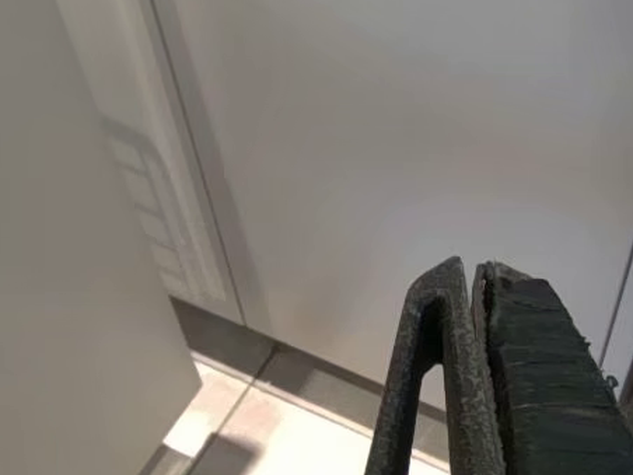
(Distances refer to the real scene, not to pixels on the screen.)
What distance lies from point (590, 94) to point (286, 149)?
0.747 feet

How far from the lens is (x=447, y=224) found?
23.27 inches

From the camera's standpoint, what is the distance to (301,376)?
916 mm

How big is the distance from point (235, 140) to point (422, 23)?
0.655ft

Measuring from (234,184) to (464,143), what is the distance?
8.34 inches

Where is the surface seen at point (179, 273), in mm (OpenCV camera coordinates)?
(-124, 35, 845)

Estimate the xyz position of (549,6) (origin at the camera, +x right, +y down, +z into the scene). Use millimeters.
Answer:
(111, -109, 431)

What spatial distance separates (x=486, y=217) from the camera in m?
0.568

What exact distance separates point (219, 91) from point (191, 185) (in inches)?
4.87

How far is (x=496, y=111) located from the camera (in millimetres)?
497

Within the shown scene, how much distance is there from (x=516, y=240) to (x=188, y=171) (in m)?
0.263

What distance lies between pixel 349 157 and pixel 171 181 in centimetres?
18.7

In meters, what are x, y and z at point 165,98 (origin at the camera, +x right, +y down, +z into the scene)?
(-0.102, -0.094, 0.645)

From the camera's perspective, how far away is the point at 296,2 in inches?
20.24

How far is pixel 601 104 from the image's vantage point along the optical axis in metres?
0.459

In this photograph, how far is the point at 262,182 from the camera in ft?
2.172

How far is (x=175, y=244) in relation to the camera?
2.638 feet

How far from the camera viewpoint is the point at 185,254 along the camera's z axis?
809 millimetres
